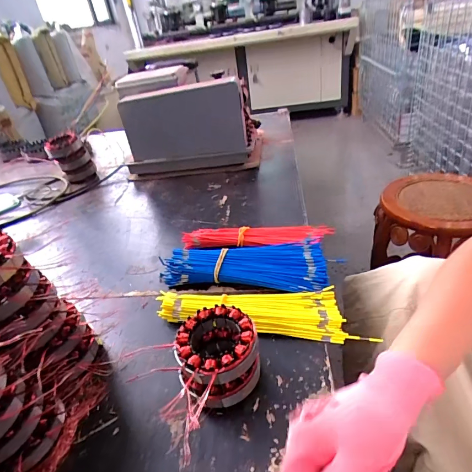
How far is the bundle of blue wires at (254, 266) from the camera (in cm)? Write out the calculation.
Endpoints: (160, 275), (326, 265)
Physical size ~ 25.8 cm
Size in pixels = sqrt((326 - 160)**2 + (275 - 265)**2) = 166 px
Focal length ~ 350 px
Depth = focal length * physical size / size in pixels = 350 * 25.8 / 166 = 54.4 cm
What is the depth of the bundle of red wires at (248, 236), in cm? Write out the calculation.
Endpoints: (182, 239), (333, 233)
Physical size ~ 26.3 cm
Size in pixels = sqrt((333 - 182)**2 + (239 - 233)**2) = 151 px
Depth = focal length * physical size / size in pixels = 350 * 26.3 / 151 = 61.0 cm
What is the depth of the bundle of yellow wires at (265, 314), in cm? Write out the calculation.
Endpoints: (156, 299), (382, 341)
Physical size ~ 30.6 cm
Size in pixels = sqrt((382 - 156)**2 + (341 - 299)**2) = 230 px
Depth = focal length * physical size / size in pixels = 350 * 30.6 / 230 = 46.6 cm
